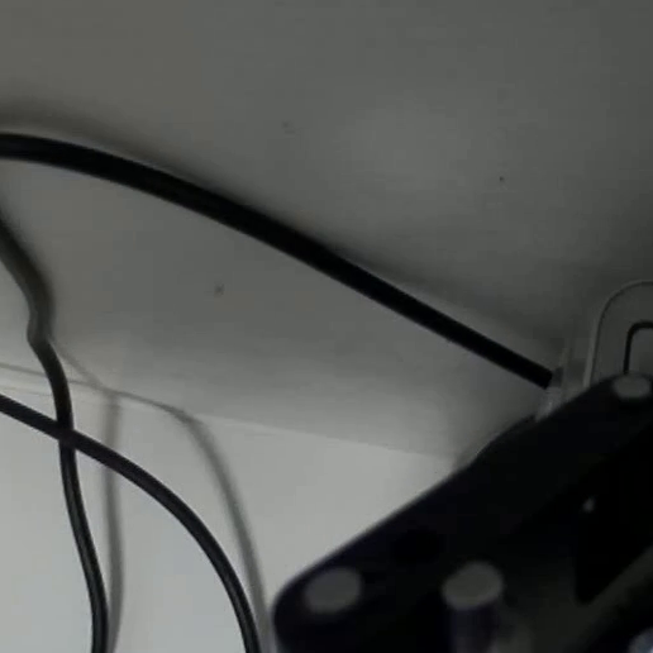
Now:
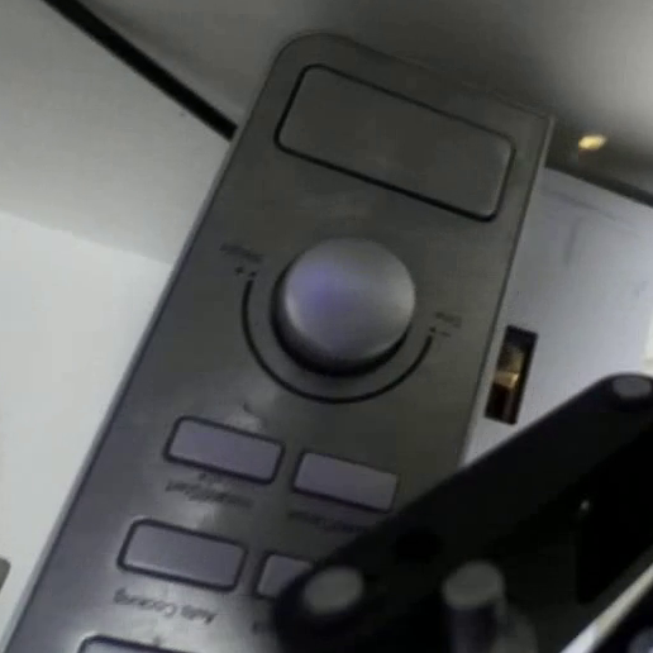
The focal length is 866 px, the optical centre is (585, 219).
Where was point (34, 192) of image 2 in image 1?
[292, 405]
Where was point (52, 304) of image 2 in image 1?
[316, 510]
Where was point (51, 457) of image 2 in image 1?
out of view
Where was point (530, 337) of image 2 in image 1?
out of view
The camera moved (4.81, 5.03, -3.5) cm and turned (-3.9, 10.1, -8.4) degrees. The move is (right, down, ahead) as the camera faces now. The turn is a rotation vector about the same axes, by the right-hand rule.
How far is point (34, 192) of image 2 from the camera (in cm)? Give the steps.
Same point in image 1: (292, 405)
Lens distortion: small
Without the rotation = (292, 405) rotated by (3.9, -10.1, 8.4) degrees = (92, 298)
Parallax in y = 298 - 192 = 106 px
Pixels from centre = 298 - 219 = 79 px
Depth = (focal length · move down - pixels from centre · move ahead) / parallax = (866 · 5.03 - 79 · (-3.5)) / 106 = (4355.98 - (-276.5)) / 106 = 4632.48 / 106 = 43.7 cm
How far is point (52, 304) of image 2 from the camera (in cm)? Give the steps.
Same point in image 1: (316, 510)
Lens distortion: small
Without the rotation = (316, 510) rotated by (3.9, -10.1, 8.4) degrees = (106, 410)
Parallax in y = 410 - 304 = 106 px
Pixels from centre = 410 - 219 = 191 px
Depth = (focal length · move down - pixels from centre · move ahead) / parallax = (866 · 5.03 - 191 · (-3.5)) / 106 = (4355.98 - (-668.5)) / 106 = 5024.48 / 106 = 47.4 cm
